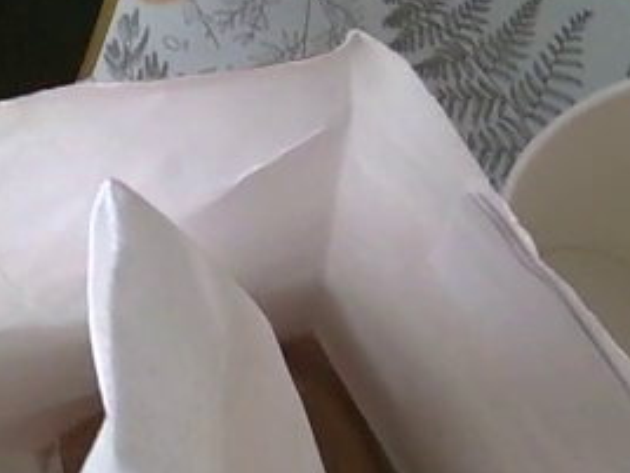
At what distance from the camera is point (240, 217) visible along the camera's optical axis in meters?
0.148

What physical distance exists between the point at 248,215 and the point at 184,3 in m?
0.279

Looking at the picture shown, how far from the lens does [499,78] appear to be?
39.4cm

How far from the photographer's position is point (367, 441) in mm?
304

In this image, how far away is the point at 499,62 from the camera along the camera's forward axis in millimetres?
396

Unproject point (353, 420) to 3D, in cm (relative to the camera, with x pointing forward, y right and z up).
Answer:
(30.6, 1.2, -6.1)

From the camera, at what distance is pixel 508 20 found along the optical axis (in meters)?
0.402

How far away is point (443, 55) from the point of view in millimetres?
397

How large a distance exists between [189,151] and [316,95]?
0.74 inches

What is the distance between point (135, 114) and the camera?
117 mm

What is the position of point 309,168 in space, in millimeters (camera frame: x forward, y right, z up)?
(141, -1, 10)

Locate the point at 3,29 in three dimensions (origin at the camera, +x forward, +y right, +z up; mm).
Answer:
(165, -58, 38)

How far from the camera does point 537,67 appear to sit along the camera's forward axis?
39.6 centimetres

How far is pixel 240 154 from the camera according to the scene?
0.424 feet
